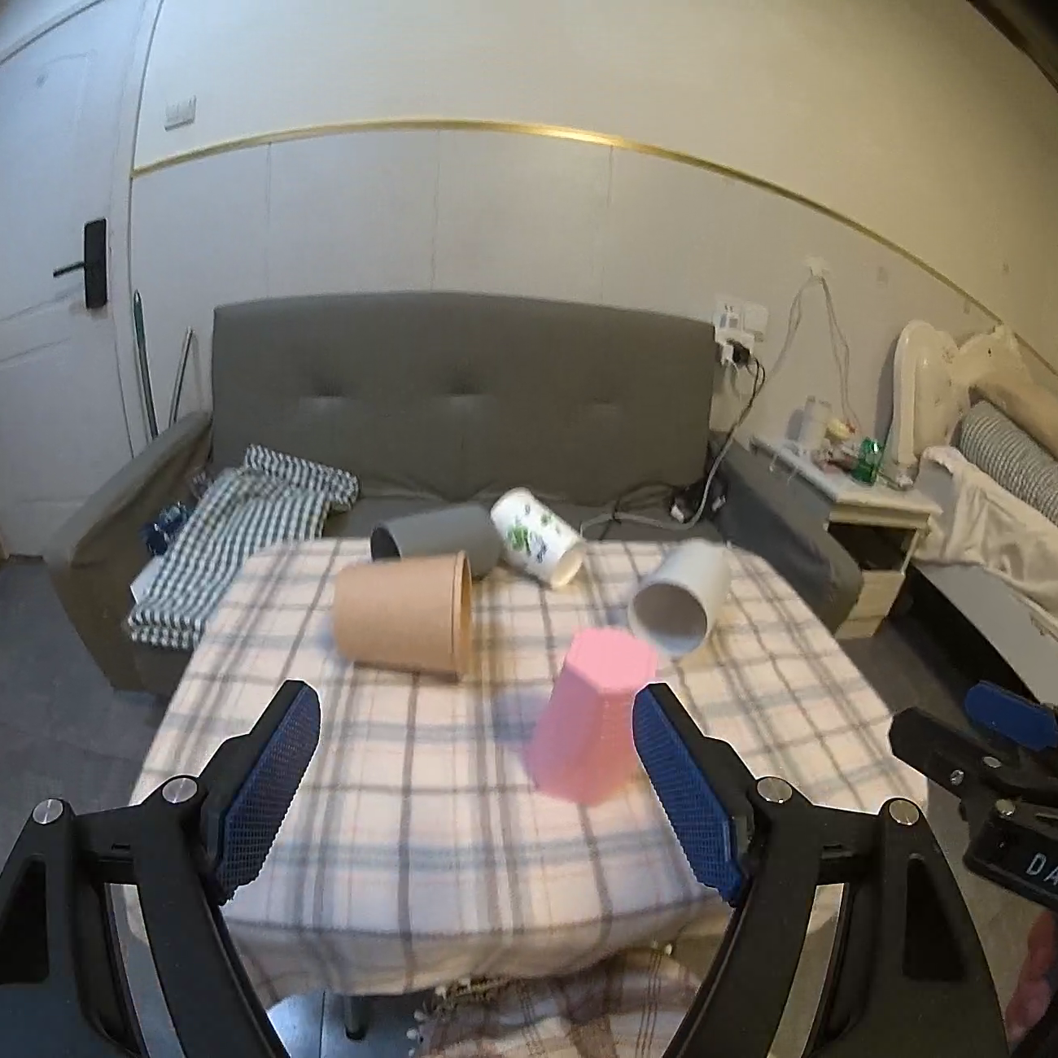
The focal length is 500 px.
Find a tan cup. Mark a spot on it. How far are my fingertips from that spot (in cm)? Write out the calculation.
Where the fingertips would meet: at (474, 688), depth ~ 13.1 cm
Tan cup: at (400, 611), depth ~ 32.4 cm
Ahead = object depth - fingertip depth = 32.4 - 13.1 = 19.3 cm
Right of the fingertips ~ -4.8 cm
Down from the fingertips ~ 0.1 cm
Straight-line distance = sqrt(ahead**2 + right**2 + down**2) = sqrt(19.3**2 + (-4.8)**2 + 0.1**2) = 19.9 cm
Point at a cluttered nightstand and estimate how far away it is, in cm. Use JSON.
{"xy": [843, 509], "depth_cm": 91.3}
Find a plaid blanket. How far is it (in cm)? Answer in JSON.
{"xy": [264, 501], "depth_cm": 89.5}
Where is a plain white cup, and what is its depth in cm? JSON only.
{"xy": [676, 604], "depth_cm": 40.1}
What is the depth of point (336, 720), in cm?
31.8
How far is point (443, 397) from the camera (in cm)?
101.6
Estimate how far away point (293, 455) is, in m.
1.04
